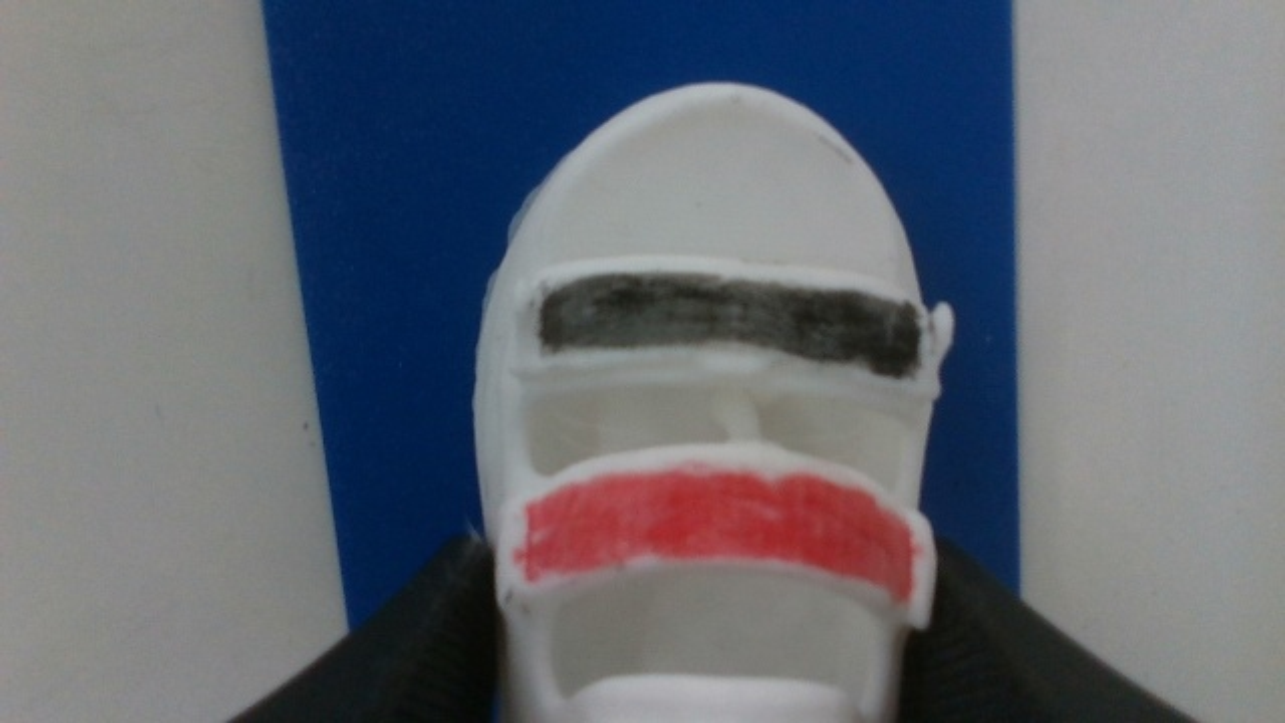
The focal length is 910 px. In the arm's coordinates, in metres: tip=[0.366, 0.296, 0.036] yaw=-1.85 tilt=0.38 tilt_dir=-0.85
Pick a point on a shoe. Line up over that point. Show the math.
Shoe: pixel (713, 424)
Where the gripper would land: (685, 611)
Gap right in the image ≈ -0.005 m, ignoring height (the point only appears right of the landing spot because of the viewpoint)
Gap up in the image ≈ 0.027 m
Image right, in the arm's axes = (cos(yaw), sin(yaw)) = (cos(-1.85), sin(-1.85)) = (-0.276, -0.961)
Image up, in the arm's axes = (-sin(yaw), cos(yaw)) = (0.961, -0.276)
Move = gap right × image right + gap up × image up = -0.005 × (-0.276, -0.961) + 0.027 × (0.961, -0.276) = (0.027, -0.003) m
New position = tip + move = (0.366, 0.296) + (0.027, -0.003) = (0.393, 0.293) m
Length of the move = √(0.027² + (-0.003)²) = 0.027 m
Lined up already (within 0.02 m)? 0.027 ≥ 0.02, so no
